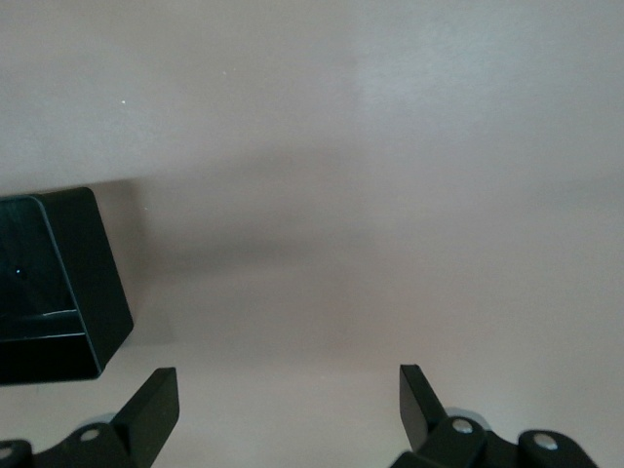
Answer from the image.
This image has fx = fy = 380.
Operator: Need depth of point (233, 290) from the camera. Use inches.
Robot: approximately 21.2in
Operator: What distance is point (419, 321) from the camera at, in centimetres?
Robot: approximately 53.1cm
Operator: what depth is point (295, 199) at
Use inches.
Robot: approximately 19.3in
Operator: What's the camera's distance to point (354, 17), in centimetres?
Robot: approximately 41.7cm
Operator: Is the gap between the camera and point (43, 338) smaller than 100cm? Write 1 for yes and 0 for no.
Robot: 1
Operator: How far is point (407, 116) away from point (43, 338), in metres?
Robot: approximately 0.615m
